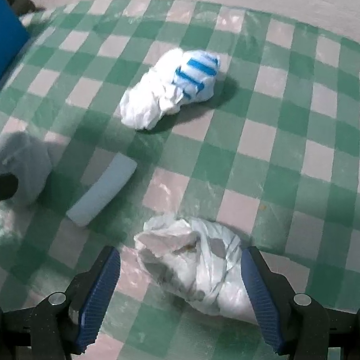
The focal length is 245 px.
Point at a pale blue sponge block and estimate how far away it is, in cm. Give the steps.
Position in the image: (102, 191)
Opposite edges: (74, 223), (130, 158)
Apparent size = sqrt((130 - 74)^2 + (223 - 158)^2) = 86 px
Actual size: about 6.9 cm
Depth = focal length * actual size / apparent size = 245 * 6.9 / 86 = 19.7 cm
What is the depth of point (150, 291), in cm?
16.8
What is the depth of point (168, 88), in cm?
18.0
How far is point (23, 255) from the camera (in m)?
0.179
